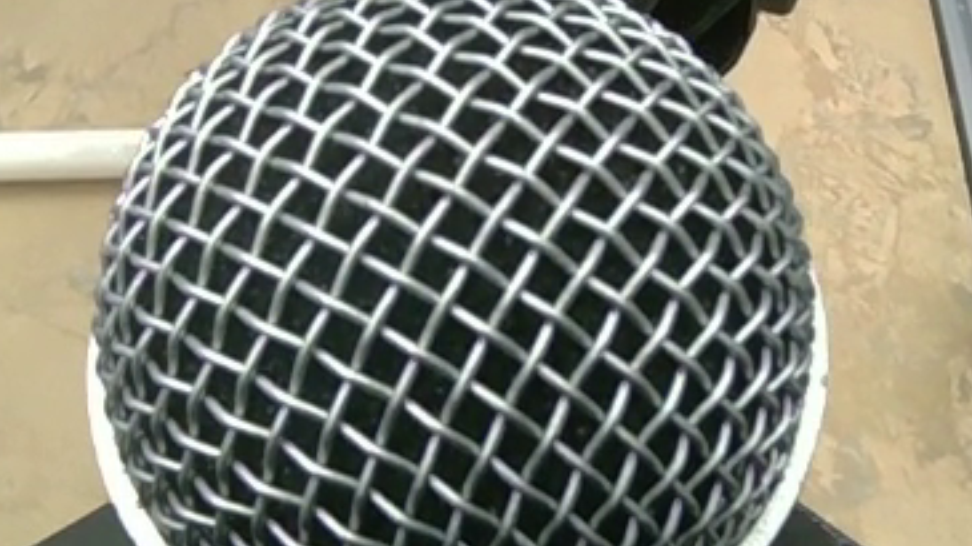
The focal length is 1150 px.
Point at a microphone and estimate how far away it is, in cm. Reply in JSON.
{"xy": [462, 331], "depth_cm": 6.6}
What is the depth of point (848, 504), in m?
0.50
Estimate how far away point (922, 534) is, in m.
0.49
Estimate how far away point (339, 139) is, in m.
0.07
